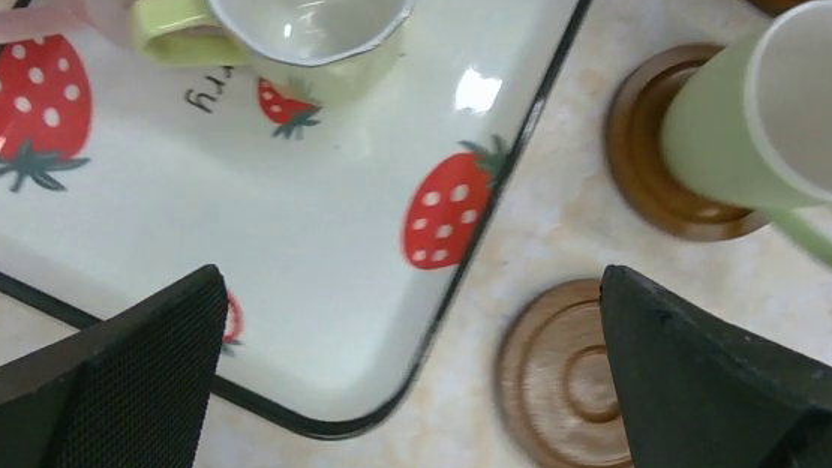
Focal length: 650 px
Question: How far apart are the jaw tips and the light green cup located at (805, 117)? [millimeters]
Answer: 243 mm

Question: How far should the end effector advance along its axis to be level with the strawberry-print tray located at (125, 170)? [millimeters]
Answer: 148 mm

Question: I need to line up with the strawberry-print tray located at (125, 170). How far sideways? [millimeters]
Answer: Left: 151 mm

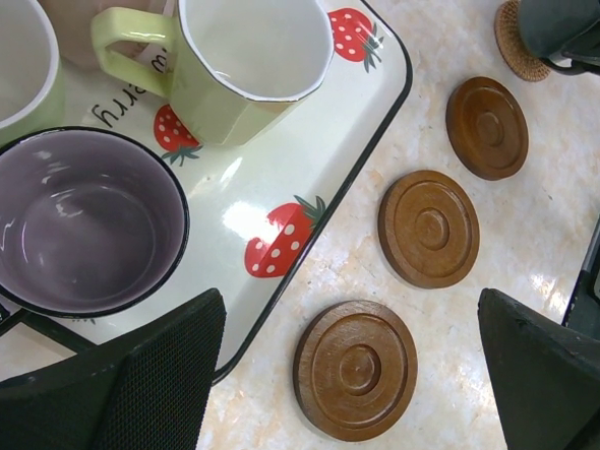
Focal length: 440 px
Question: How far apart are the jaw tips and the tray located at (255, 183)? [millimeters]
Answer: 208 mm

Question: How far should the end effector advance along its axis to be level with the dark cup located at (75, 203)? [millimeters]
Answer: 109 mm

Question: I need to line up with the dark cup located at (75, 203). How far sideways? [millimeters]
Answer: Left: 169 mm

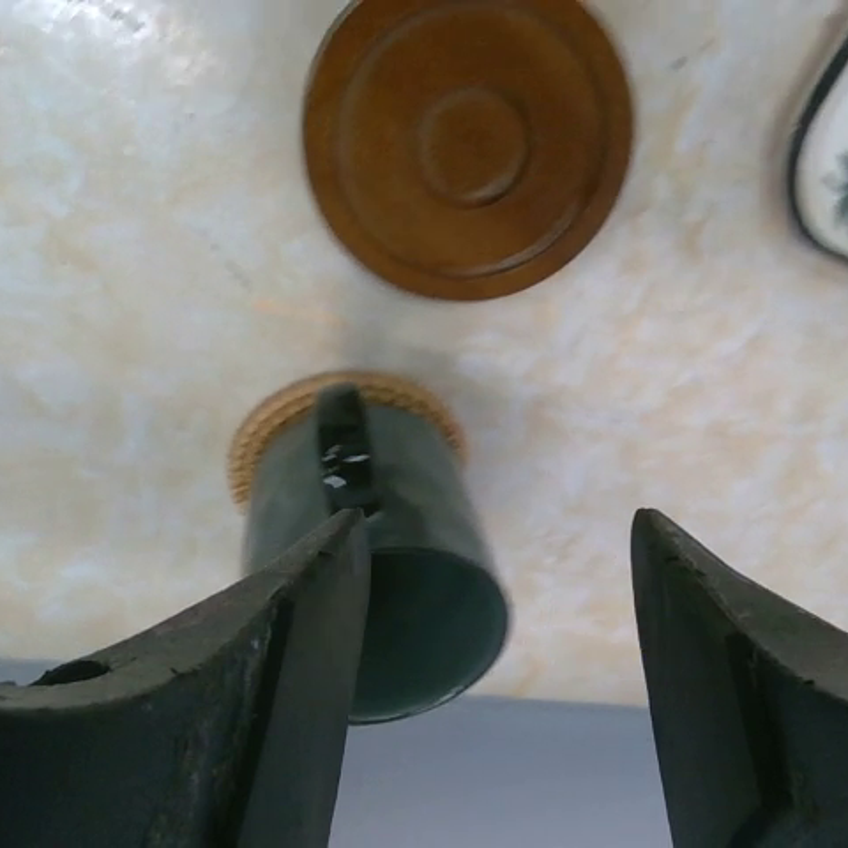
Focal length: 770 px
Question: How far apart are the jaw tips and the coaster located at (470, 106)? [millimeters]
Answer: 156 mm

